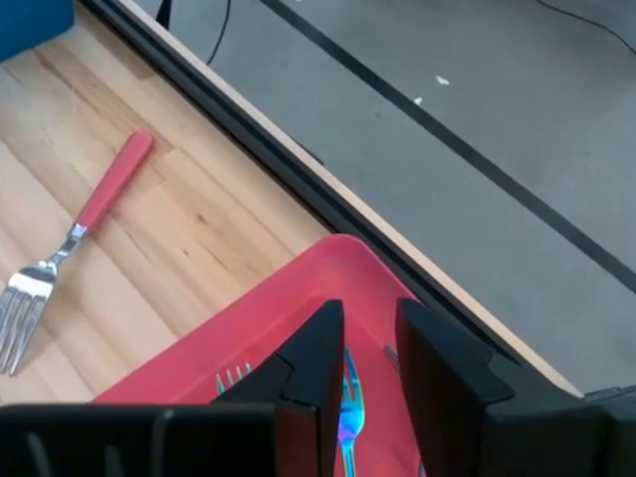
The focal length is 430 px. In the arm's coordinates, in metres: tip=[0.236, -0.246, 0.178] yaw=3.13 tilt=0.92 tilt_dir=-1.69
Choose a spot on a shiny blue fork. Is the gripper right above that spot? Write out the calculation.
Shiny blue fork: at (353, 412)
Going straight down, the gripper lands at: (309, 426)
Gap right in the image ≈ 0.024 m
Gap up in the image ≈ 0.005 m
Image right, in the arm's axes = (cos(yaw), sin(yaw)) = (cos(3.13), sin(3.13)) = (-1.000, 0.012)
Image up, in the arm's axes = (-sin(yaw), cos(yaw)) = (-0.012, -1.000)
Move = gap right × image right + gap up × image up = 0.024 × (-1.000, 0.012) + 0.005 × (-0.012, -1.000) = (-0.024, -0.005) m
New position = tip + move = (0.236, -0.246) + (-0.024, -0.005) = (0.212, -0.251) m
Distance to move = √((-0.024)² + (-0.005)²) = 0.025 m
Lined up (within 0.02 m)? 0.025 ≥ 0.02, so no
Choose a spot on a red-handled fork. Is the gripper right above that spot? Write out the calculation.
Red-handled fork: at (25, 296)
Going straight down, the gripper lands at: (309, 426)
Gap right in the image ≈ -0.174 m
Gap up in the image ≈ 0.064 m
Image right, in the arm's axes = (cos(yaw), sin(yaw)) = (cos(3.13), sin(3.13)) = (-1.000, 0.012)
Image up, in the arm's axes = (-sin(yaw), cos(yaw)) = (-0.012, -1.000)
Move = gap right × image right + gap up × image up = -0.174 × (-1.000, 0.012) + 0.064 × (-0.012, -1.000) = (0.173, -0.066) m
New position = tip + move = (0.236, -0.246) + (0.173, -0.066) = (0.409, -0.312) m
Distance to move = √(0.173² + (-0.066)²) = 0.185 m
Lined up (within 0.02 m)? 0.185 ≥ 0.02, so no
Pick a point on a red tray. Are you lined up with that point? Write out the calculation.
Red tray: at (338, 270)
Going straight down, the gripper lands at: (309, 426)
Gap right in the image ≈ 0.014 m
Gap up in the image ≈ 0.092 m
Image right, in the arm's axes = (cos(yaw), sin(yaw)) = (cos(3.13), sin(3.13)) = (-1.000, 0.012)
Image up, in the arm's axes = (-sin(yaw), cos(yaw)) = (-0.012, -1.000)
Move = gap right × image right + gap up × image up = 0.014 × (-1.000, 0.012) + 0.092 × (-0.012, -1.000) = (-0.015, -0.092) m
New position = tip + move = (0.236, -0.246) + (-0.015, -0.092) = (0.221, -0.338) m
Distance to move = √((-0.015)² + (-0.092)²) = 0.093 m
Lined up (within 0.02 m)? 0.093 ≥ 0.02, so no
